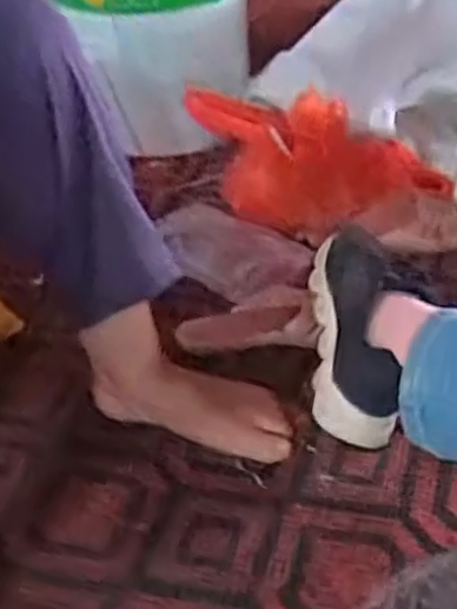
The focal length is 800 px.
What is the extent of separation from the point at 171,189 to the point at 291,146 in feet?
0.67

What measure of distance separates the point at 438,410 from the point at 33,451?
1.249 ft

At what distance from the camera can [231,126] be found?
0.99 m

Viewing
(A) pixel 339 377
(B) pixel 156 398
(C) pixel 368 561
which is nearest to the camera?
(C) pixel 368 561

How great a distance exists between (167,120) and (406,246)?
49.5 cm

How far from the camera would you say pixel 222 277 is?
3.007 ft

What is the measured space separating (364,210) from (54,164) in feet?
1.60

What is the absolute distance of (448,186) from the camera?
99.5 centimetres

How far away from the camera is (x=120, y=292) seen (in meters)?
0.65

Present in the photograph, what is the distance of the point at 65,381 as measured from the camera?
32.66 inches

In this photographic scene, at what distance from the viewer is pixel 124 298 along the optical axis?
2.158 feet

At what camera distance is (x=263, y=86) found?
4.209 feet

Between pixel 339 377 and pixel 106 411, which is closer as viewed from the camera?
pixel 339 377

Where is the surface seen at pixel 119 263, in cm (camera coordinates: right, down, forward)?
(-8.2, -3.0, 63.9)

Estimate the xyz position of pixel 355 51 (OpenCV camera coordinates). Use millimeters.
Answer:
(187, -365, 1186)

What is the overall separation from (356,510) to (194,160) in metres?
0.66

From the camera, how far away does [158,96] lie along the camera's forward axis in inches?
48.68

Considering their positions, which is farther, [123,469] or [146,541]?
[123,469]

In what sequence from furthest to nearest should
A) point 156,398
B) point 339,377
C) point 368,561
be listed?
point 156,398
point 339,377
point 368,561

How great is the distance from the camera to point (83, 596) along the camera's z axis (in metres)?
0.62

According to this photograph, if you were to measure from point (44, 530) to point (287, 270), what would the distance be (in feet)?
1.35

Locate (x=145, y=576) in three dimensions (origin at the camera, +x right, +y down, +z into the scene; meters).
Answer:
(-0.065, 0.216, 0.629)
